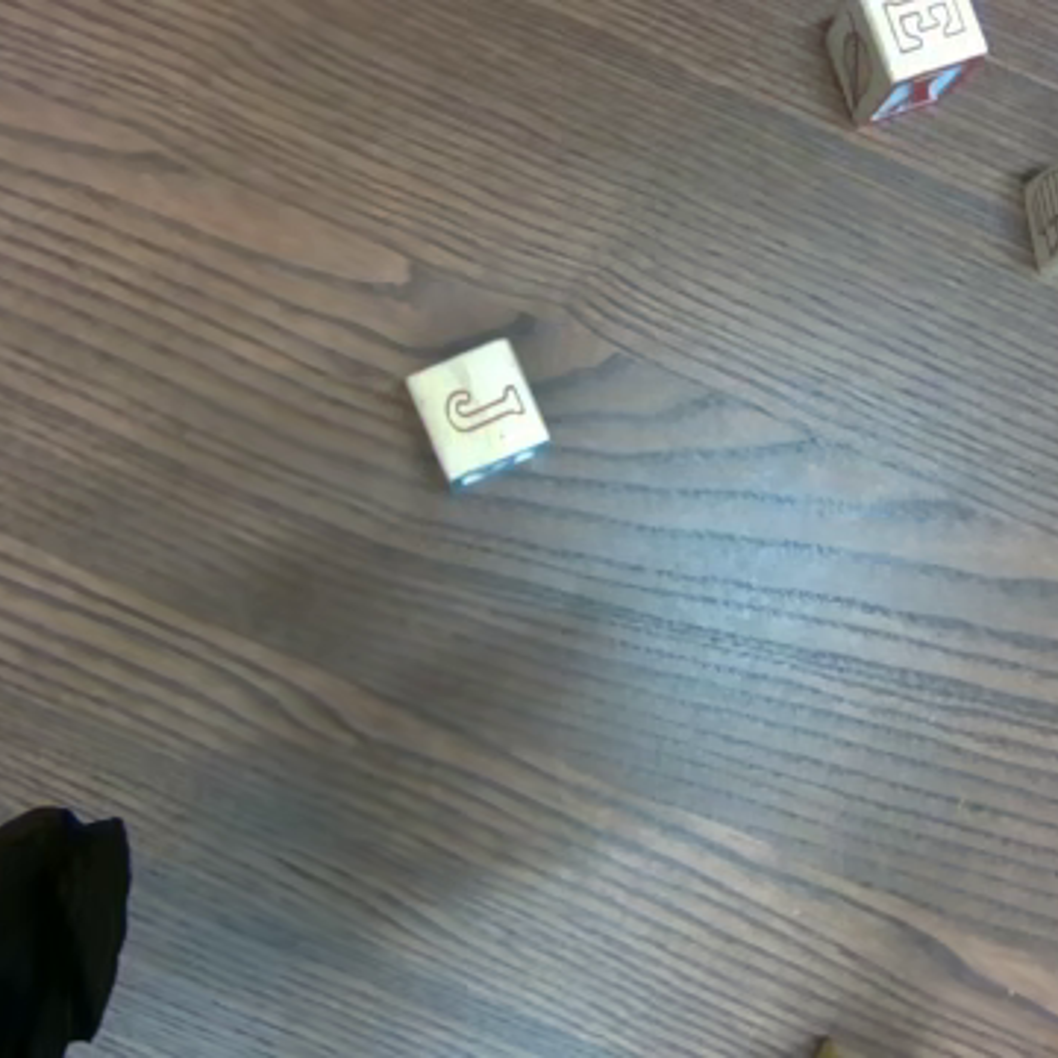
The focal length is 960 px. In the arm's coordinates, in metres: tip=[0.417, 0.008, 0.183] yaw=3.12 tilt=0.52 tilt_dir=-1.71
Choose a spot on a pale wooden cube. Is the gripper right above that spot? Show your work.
Pale wooden cube: pixel (474, 398)
Going straight down, the gripper lands at: (516, 684)
Gap right in the picture ≈ -0.014 m
Gap up in the picture ≈ 0.080 m
Picture right, in the arm's axes = (cos(yaw), sin(yaw)) = (cos(3.12), sin(3.12)) = (-1.000, 0.022)
Picture up, in the arm's axes = (-sin(yaw), cos(yaw)) = (-0.022, -1.000)
Move = gap right × picture right + gap up × picture up = -0.014 × (-1.000, 0.022) + 0.080 × (-0.022, -1.000) = (0.012, -0.080) m
Goal = tip + move = (0.417, 0.008) + (0.012, -0.080) = (0.429, -0.072) m
Length of the move = √(0.012² + (-0.080)²) = 0.081 m
Lined up (within 0.02 m)? 0.081 ≥ 0.02, so no
